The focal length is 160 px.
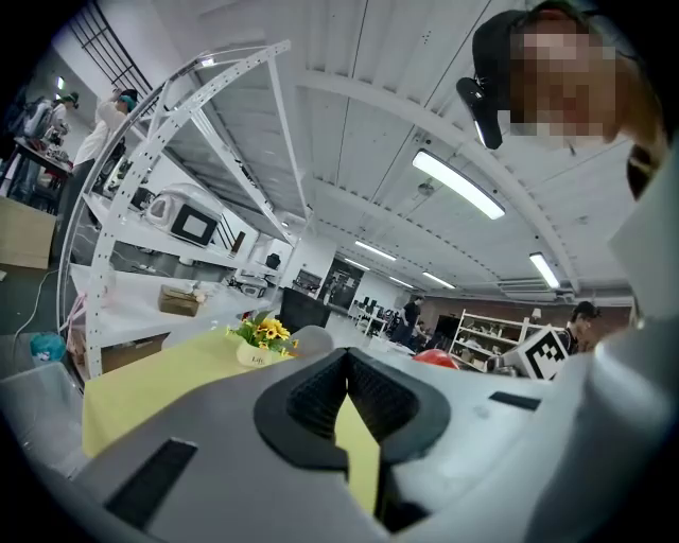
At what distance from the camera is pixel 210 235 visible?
2.348 feet

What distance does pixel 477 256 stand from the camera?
280.6cm

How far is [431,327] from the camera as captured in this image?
4804 millimetres

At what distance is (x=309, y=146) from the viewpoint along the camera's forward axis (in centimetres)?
200.4

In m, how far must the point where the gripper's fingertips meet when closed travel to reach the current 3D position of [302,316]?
1.35

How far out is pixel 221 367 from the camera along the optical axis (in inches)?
14.80

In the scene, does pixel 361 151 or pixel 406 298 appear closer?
pixel 361 151

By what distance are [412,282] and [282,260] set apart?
4.52 metres

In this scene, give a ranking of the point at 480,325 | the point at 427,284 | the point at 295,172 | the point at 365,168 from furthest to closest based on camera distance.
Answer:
the point at 427,284, the point at 480,325, the point at 365,168, the point at 295,172

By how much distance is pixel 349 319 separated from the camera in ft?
17.52

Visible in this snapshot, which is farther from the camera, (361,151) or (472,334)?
(472,334)

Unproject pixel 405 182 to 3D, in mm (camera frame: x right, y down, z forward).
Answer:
(934, -1271, 2077)

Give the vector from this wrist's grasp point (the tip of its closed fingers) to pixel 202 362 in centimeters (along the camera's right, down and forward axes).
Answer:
(-42.1, 22.0, 23.7)

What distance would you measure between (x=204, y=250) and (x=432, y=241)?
11.570 ft

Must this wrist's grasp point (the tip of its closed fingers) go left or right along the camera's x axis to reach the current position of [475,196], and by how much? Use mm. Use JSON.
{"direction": "right", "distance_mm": 1377}

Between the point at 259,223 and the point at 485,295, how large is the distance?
5604 millimetres

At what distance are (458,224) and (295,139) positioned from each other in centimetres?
279.1

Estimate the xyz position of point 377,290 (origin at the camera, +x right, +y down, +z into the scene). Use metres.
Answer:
(1.170, 0.658, 5.169)

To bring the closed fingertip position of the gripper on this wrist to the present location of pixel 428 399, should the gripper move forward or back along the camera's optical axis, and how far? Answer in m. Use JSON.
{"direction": "back", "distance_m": 0.061}

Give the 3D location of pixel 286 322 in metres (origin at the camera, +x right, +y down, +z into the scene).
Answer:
(-0.517, 0.503, 1.438)

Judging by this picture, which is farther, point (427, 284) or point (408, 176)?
point (427, 284)

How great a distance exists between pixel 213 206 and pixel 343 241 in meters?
4.82

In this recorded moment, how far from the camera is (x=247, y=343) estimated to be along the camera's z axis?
470 millimetres

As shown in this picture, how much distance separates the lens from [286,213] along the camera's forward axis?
227.5cm

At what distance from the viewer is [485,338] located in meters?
3.06

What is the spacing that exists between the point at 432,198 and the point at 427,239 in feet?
3.58

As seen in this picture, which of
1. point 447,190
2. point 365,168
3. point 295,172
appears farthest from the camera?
point 365,168
